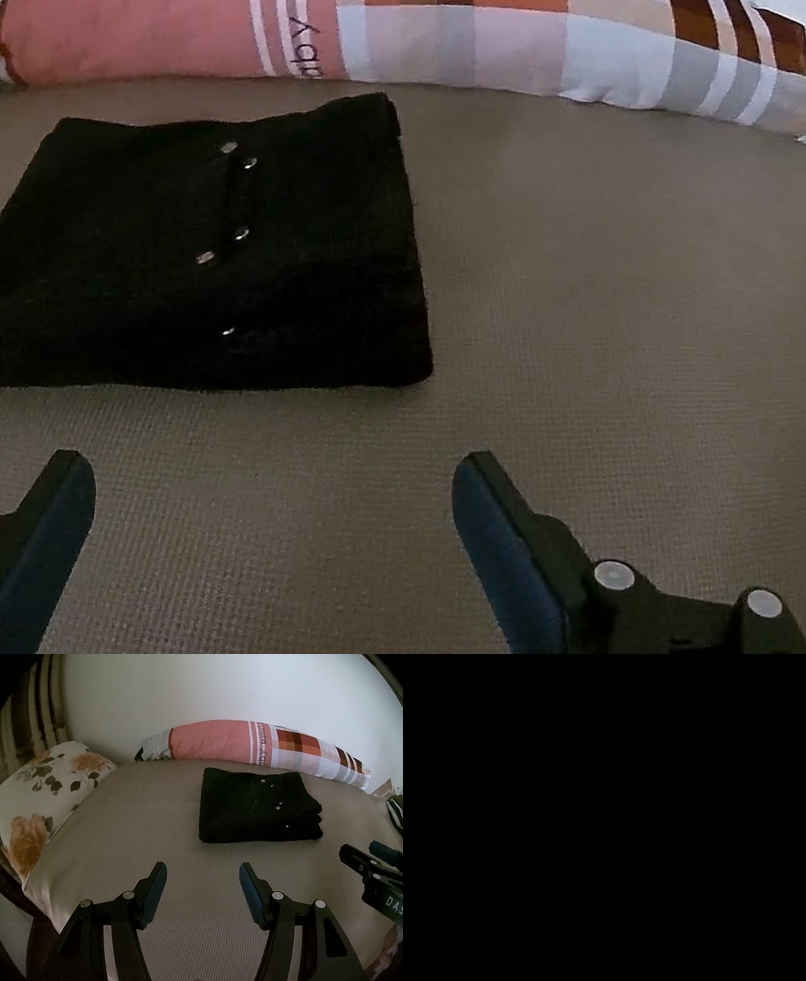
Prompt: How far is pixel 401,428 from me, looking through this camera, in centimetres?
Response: 26.1 centimetres

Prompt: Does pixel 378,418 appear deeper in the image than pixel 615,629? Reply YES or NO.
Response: YES

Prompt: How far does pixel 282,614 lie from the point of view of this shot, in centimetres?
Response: 19.8 centimetres

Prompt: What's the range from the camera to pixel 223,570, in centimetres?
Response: 20.6 centimetres

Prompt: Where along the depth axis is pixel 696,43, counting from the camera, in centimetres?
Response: 42.9 centimetres

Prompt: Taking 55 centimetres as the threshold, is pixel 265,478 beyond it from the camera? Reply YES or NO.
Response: NO

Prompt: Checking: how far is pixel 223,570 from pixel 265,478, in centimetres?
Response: 4.5 centimetres

